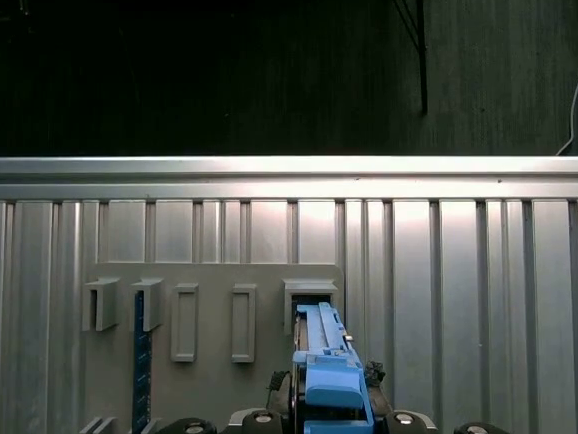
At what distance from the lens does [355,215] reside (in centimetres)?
32.8

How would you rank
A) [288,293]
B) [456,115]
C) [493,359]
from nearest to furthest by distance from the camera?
1. [288,293]
2. [493,359]
3. [456,115]

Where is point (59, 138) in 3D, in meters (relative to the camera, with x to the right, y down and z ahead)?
(-0.666, -0.228, 1.148)

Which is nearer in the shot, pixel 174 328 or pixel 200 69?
pixel 174 328

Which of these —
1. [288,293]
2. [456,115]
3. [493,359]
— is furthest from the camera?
[456,115]

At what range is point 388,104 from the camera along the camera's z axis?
111.2 centimetres

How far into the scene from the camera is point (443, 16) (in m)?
1.118

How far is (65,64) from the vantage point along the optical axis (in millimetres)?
1157

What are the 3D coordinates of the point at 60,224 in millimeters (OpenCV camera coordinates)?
(-189, 6, 328)

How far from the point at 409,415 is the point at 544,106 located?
1265 mm

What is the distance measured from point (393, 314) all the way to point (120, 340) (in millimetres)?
221

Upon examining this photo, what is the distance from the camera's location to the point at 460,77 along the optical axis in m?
1.110

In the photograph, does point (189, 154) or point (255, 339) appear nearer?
point (255, 339)

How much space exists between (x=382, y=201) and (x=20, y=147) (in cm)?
120.1

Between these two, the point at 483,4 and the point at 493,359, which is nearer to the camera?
the point at 493,359

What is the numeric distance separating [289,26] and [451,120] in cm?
53.7

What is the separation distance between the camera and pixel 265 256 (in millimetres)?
326

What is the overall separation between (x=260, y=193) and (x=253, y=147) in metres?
0.819

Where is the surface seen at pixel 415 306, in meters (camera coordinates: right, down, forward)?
(0.105, 0.074, 0.325)

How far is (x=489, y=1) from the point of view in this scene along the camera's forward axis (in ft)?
3.676

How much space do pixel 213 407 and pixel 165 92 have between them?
102.2cm

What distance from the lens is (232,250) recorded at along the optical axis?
12.81 inches

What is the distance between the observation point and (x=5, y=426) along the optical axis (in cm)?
32.2
